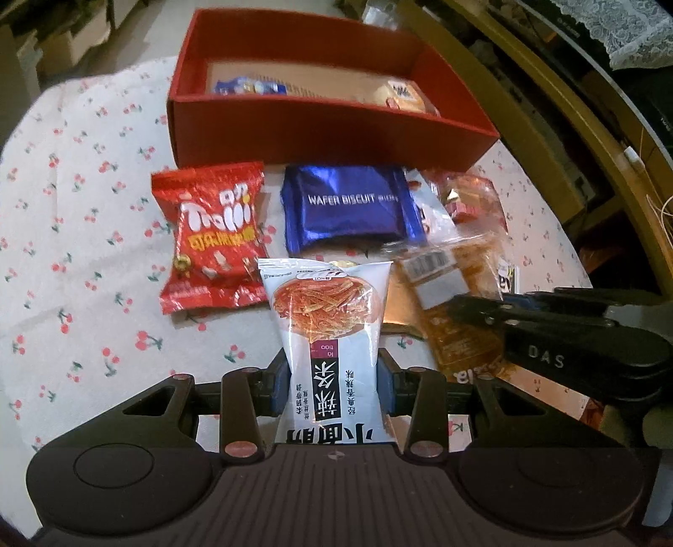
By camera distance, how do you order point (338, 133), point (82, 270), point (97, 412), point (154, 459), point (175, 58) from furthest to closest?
point (175, 58) → point (338, 133) → point (82, 270) → point (97, 412) → point (154, 459)

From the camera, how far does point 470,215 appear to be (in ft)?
0.84

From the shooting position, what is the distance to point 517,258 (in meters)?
0.29

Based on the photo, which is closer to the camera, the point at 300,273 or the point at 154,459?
the point at 154,459

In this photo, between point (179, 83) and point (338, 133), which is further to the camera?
point (338, 133)

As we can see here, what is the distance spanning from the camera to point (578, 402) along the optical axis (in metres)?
0.25

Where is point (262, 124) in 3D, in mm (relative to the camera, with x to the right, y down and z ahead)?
(-51, -109, 195)

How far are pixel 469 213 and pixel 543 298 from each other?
11.0 cm

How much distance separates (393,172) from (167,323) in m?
0.21

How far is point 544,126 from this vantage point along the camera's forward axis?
0.38 m

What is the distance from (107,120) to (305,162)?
0.20m

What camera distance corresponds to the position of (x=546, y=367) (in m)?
0.11

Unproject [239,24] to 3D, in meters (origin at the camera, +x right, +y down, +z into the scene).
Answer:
(-0.103, -0.276, 0.239)

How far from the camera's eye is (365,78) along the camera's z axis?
0.33 metres

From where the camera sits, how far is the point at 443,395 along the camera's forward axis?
0.272ft

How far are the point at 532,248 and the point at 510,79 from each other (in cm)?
35.4

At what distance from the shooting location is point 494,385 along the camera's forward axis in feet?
0.28

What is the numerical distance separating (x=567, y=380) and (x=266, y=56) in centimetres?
39.6

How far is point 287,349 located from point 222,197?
0.376ft

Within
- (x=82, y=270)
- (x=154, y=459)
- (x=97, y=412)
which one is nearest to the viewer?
(x=154, y=459)

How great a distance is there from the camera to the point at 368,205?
228 millimetres

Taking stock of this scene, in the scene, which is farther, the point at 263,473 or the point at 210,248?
the point at 210,248

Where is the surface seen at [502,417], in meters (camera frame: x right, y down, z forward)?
(0.041, 0.033, 0.064)
